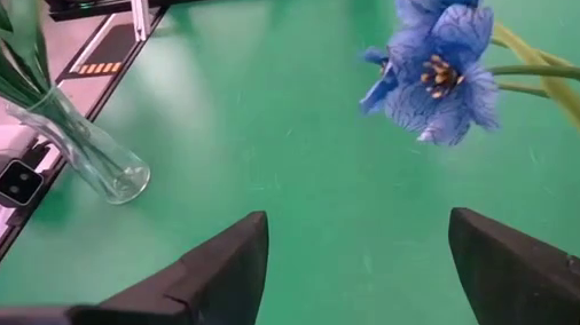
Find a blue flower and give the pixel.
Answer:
[440,58]

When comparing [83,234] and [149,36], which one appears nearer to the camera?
[83,234]

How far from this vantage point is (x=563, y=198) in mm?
302

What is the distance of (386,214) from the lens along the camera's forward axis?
13.43 inches

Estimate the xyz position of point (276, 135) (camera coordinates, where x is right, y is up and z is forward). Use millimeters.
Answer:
(-15, 32, 445)

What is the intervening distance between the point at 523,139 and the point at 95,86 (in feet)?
2.007

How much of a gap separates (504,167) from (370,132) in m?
0.139

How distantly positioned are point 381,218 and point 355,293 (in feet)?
0.242

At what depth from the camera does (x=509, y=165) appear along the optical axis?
334 mm

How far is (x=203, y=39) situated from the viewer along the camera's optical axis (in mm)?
631

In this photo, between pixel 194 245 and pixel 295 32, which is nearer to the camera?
pixel 194 245

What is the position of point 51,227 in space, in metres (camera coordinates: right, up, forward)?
(-0.279, -0.076, 0.457)

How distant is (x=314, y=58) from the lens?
0.516 meters

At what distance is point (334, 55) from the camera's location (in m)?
0.510

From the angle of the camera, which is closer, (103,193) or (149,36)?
(103,193)

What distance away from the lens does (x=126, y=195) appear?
0.443 m

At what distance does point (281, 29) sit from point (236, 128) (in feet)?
0.681

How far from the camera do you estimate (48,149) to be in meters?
0.525
